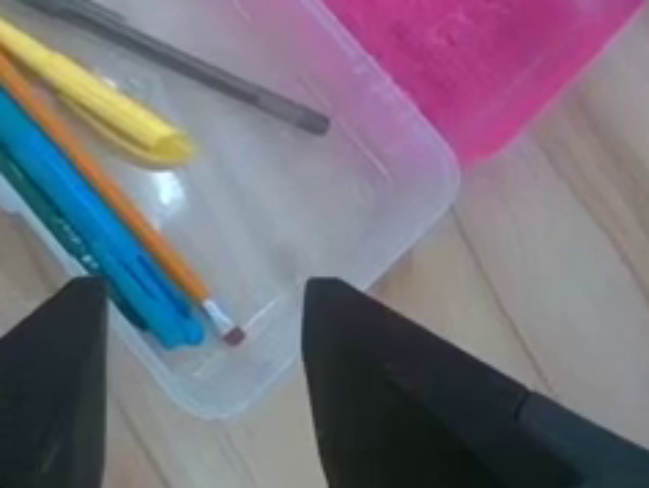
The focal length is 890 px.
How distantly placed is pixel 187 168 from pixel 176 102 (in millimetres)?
26

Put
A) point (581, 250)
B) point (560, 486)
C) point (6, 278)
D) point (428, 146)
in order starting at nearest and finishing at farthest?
1. point (560, 486)
2. point (6, 278)
3. point (428, 146)
4. point (581, 250)

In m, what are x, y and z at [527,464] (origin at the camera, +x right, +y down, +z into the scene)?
(0.014, 0.015, 0.069)

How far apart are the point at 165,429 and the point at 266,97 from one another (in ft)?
0.418

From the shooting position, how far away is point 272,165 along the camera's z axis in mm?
341

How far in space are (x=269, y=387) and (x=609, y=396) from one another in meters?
0.143

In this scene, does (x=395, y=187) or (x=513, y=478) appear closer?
(x=513, y=478)

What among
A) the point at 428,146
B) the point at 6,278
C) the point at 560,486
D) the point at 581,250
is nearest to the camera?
the point at 560,486

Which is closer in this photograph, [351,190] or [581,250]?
[351,190]

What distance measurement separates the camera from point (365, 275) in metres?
0.334

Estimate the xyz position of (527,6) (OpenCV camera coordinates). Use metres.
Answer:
(0.084, -0.102, 0.400)

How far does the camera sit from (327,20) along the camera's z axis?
0.327m

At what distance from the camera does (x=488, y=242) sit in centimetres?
38.0

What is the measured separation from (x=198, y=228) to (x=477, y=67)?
0.141 m

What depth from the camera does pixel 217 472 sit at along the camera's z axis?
318 millimetres

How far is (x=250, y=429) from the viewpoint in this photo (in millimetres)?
326

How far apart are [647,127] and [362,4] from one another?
0.462 ft

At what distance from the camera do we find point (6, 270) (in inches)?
11.69

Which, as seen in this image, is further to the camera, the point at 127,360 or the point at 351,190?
the point at 351,190

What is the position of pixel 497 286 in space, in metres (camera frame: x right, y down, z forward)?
(0.065, 0.016, 0.378)

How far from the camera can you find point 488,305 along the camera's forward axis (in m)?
0.375

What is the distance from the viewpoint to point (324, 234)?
13.56 inches
